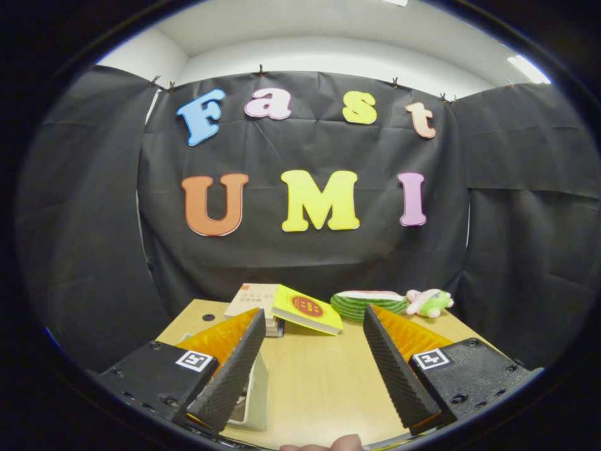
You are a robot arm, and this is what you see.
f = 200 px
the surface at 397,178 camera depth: 93.0 centimetres
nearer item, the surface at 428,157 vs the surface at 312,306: the surface at 312,306
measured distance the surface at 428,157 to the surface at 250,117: 97.4 centimetres
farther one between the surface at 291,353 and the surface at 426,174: the surface at 426,174
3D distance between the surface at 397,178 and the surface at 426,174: 19.0 centimetres
